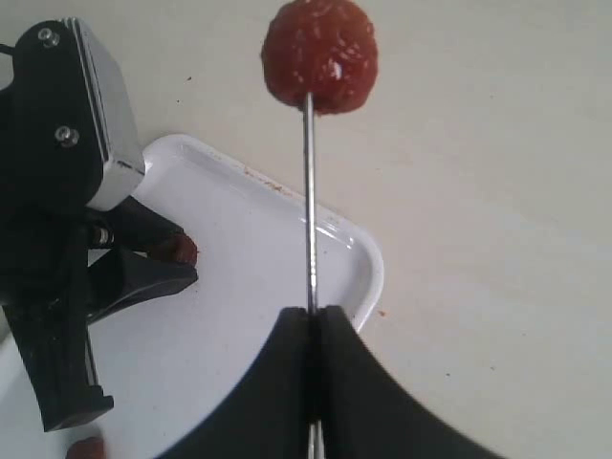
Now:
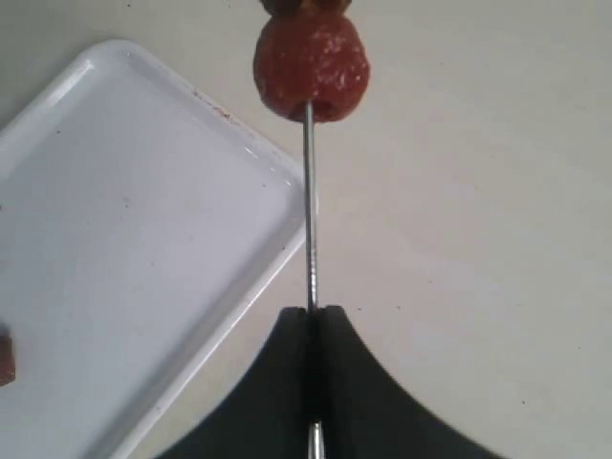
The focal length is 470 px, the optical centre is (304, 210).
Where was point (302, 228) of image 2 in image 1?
[370, 294]
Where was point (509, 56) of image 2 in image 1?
[565, 75]
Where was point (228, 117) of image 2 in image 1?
[279, 189]
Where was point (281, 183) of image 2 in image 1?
[342, 247]
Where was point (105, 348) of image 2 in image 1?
hidden
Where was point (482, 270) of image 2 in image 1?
[582, 314]
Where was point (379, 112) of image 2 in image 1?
[432, 158]
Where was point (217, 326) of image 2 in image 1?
hidden
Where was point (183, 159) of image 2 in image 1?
[242, 238]
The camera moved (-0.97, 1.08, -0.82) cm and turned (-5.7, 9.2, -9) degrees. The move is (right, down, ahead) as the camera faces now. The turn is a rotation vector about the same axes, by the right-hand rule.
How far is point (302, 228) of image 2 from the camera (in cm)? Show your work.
In image 1: (370, 294)
Lens distortion: small
Corrected for the turn = (370, 294) rotated by (5.7, -9.2, 9) degrees = (284, 249)
Shift in y = 249 - 228 = 21 px
Pixels from centre = 249 - 210 = 39 px
Depth = (focal length × move down - pixels from centre × move ahead) / shift = (470 × 1.08 - 39 × (-0.82)) / 21 = (507.6 - (-31.98)) / 21 = 539.58 / 21 = 25.7 cm
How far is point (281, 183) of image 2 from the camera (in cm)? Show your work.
In image 1: (342, 247)
Lens distortion: small
Corrected for the turn = (342, 247) rotated by (5.7, -9.2, 9) degrees = (264, 200)
Shift in x = 264 - 281 = -17 px
Pixels from centre = 264 - 304 = -40 px
Depth = (focal length × move right - pixels from centre × move ahead) / shift = (470 × (-0.97) - (-40) × (-0.82)) / (-17) = (-455.9 - 32.8) / (-17) = -488.7 / (-17) = 28.7 cm
